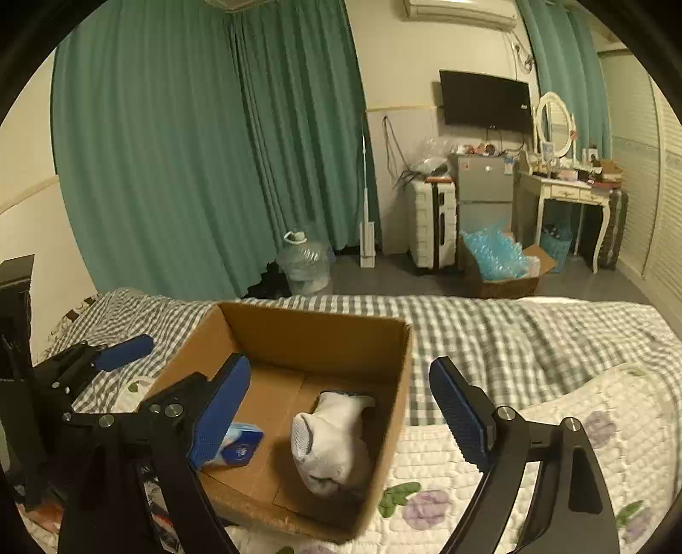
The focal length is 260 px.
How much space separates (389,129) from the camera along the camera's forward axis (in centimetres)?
158.9

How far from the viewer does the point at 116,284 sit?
76.6cm

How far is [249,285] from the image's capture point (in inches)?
70.08

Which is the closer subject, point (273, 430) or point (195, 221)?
point (273, 430)

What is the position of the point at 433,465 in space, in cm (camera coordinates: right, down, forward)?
(9.1, 17.6, 20.2)

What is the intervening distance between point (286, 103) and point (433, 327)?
1993mm

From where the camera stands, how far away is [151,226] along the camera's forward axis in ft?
3.07

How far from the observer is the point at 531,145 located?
4.453 ft

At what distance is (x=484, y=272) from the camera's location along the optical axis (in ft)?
3.87

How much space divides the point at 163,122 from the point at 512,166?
77.56 inches

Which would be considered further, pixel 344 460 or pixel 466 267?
pixel 466 267

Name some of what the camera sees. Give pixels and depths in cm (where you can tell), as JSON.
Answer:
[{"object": "white floral quilt", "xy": [558, 406]}, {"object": "tissue pack", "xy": [241, 443], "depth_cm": 21.3}, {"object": "dressing table", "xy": [567, 191]}, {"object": "water jug", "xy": [304, 264]}, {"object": "white suitcase", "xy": [430, 222], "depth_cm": 149.5}, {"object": "grey checked sheet", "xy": [490, 332], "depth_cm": 31.4}]

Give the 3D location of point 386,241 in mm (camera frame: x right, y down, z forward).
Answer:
(363, -351, 2041)

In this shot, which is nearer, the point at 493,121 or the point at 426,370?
the point at 426,370

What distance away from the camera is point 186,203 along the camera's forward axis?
115.3 cm

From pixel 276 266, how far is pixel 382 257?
824mm

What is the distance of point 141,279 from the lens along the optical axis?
2.953 ft

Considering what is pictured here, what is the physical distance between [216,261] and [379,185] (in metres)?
1.24
